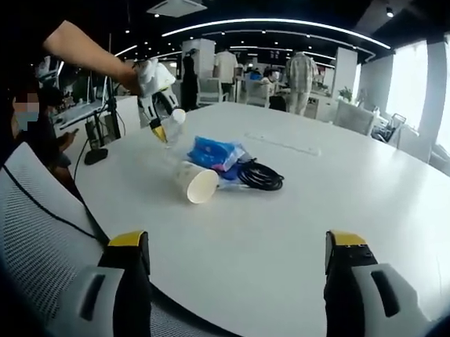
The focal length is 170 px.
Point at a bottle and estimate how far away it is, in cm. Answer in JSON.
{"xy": [171, 123], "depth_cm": 35.6}
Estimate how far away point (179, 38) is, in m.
4.644
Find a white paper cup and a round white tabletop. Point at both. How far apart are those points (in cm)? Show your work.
White paper cup: at (196, 182), depth ≈ 30.5 cm
Round white tabletop: at (312, 204), depth ≈ 33.3 cm
Gap across the image ≈ 25.0 cm
Depth gap = 33.3 − 30.5 = 2.8 cm
Straight-line distance = √(gap across the image² + depth gap²) = √(25.0² + 2.8²) = 25.2 cm
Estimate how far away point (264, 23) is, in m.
3.549
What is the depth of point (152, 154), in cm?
48.3
